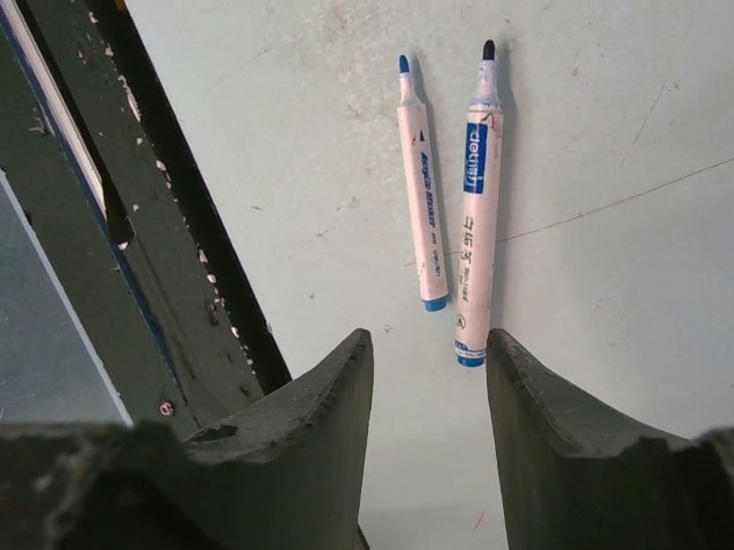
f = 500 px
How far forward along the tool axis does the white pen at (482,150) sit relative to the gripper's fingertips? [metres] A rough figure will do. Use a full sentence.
The remaining forward travel before the fingers are even with the white pen at (482,150) is 0.09 m.
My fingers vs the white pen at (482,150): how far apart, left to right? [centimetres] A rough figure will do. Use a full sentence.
The left/right gap between the gripper fingers and the white pen at (482,150) measures 2 cm to the right.
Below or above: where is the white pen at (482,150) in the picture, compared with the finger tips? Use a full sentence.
In the picture, the white pen at (482,150) is above the finger tips.
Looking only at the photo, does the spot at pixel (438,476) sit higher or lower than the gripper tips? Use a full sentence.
In the photo, the spot at pixel (438,476) appears lower than the gripper tips.
